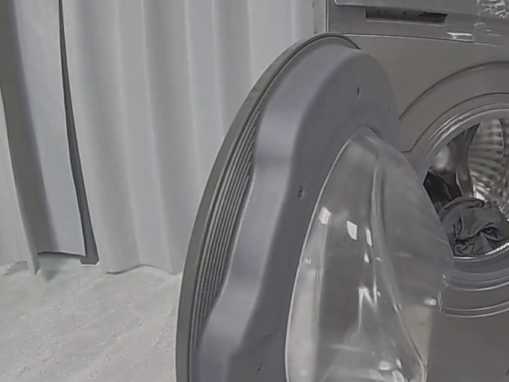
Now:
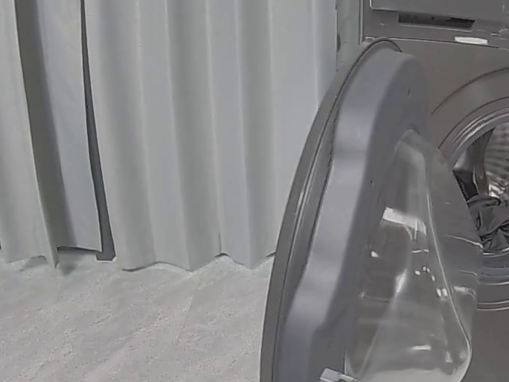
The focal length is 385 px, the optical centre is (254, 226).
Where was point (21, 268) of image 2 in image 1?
[6, 272]
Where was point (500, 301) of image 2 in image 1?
[483, 307]
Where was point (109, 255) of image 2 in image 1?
[92, 258]
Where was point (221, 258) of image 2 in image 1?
hidden
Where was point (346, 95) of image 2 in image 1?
[273, 95]
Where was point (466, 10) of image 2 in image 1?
[438, 4]
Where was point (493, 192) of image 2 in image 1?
[477, 193]
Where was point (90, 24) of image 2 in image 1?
[68, 27]
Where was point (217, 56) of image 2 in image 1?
[196, 57]
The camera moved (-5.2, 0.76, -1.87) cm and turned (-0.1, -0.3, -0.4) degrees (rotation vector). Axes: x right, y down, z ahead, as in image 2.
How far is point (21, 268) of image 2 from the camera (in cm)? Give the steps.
Match in image 1: (6, 272)
Lens distortion: too large to triangulate
Depth by eye ≈ 137.8 cm
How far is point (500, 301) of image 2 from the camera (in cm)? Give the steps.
Match in image 1: (483, 307)
Lens distortion: too large to triangulate
Depth by eye ≈ 69.5 cm
